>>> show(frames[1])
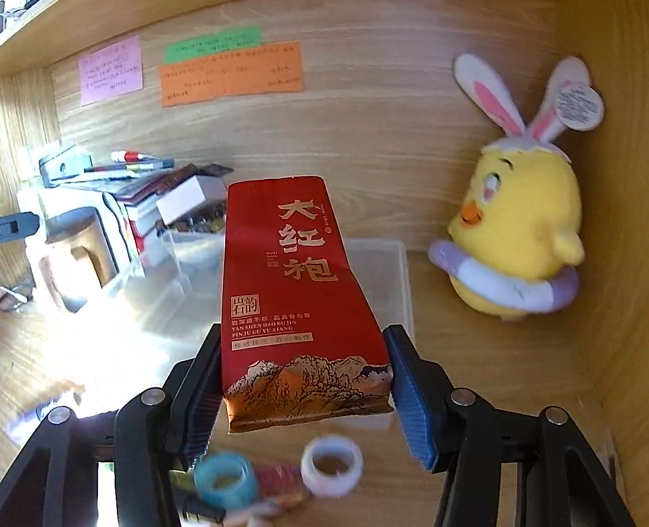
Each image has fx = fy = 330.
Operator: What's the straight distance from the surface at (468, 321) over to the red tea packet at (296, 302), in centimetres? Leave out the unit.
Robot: 25.7
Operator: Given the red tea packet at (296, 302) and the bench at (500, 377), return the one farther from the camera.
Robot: bench
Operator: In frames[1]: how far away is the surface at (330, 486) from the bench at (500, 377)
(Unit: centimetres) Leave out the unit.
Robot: 17.4
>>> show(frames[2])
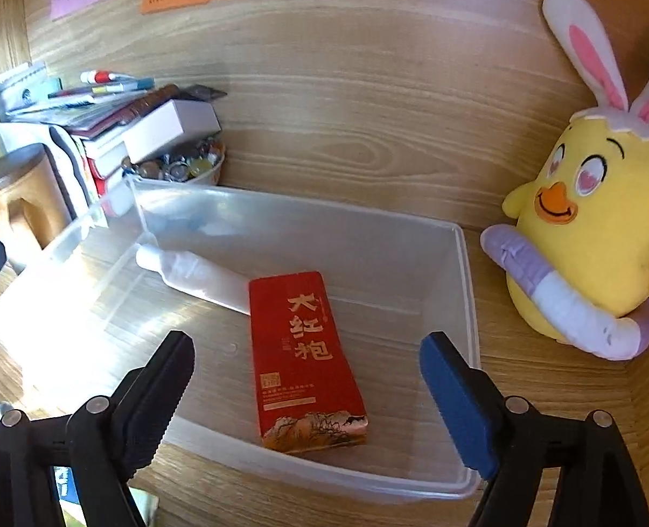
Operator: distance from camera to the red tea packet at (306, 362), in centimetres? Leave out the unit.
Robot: 18.7
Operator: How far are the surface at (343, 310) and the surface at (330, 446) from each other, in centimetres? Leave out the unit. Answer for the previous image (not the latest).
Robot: 13.0
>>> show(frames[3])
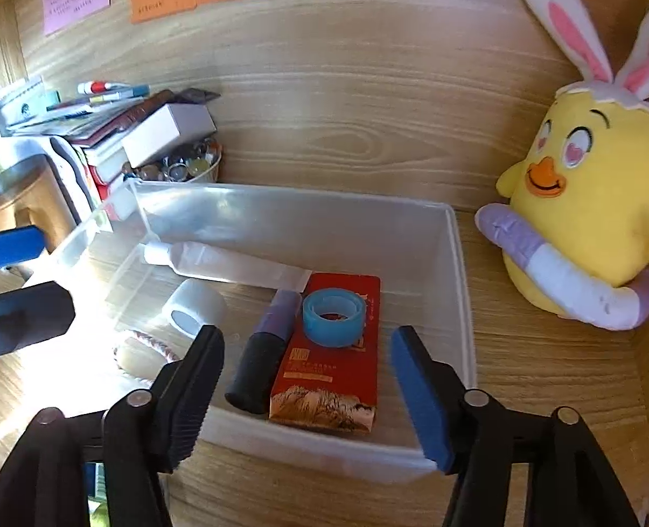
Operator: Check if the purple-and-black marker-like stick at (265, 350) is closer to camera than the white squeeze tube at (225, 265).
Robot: Yes.
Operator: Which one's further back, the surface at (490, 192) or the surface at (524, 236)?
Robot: surface at (490, 192)
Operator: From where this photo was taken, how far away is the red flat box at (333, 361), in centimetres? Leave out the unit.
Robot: 18.2
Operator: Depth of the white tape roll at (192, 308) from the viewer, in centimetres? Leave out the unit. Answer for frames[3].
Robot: 19.3
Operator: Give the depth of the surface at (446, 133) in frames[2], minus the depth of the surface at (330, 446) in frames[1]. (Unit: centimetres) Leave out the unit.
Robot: 7.8
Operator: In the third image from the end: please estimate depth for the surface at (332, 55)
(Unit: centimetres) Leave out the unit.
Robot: 33.2
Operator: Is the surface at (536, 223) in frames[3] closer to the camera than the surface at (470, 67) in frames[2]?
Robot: Yes.
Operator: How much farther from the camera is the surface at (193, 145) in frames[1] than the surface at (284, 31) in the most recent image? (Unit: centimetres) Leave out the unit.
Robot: 17.2
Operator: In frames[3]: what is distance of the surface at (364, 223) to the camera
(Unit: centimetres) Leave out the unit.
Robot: 22.6
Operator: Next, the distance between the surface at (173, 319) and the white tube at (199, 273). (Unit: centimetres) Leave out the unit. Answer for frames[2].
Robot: 4.1
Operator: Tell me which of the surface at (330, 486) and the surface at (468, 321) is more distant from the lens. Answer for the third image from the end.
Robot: surface at (468, 321)
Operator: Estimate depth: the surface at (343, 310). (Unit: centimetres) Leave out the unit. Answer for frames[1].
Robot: 11.6
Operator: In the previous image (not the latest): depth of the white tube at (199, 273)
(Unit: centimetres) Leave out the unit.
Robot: 24.4
